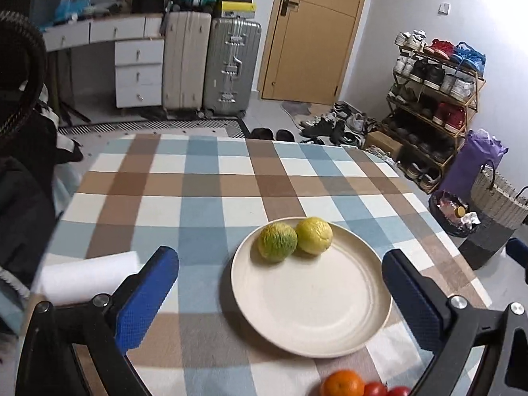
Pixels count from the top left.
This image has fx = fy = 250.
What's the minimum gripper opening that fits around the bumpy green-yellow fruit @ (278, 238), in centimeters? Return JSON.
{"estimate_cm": 5.0}
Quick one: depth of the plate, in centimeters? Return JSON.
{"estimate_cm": 25.7}
